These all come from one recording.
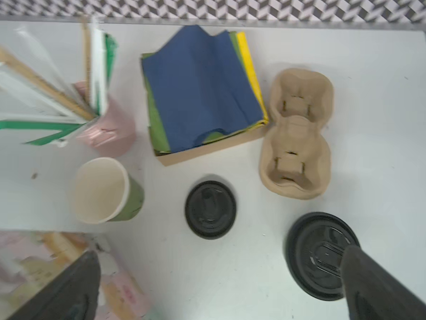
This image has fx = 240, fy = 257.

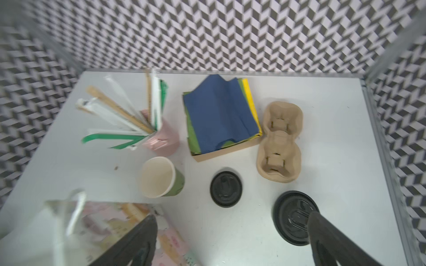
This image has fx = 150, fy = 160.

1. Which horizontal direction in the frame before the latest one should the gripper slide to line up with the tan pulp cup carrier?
Right.
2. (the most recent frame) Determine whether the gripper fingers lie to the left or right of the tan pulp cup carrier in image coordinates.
Left.
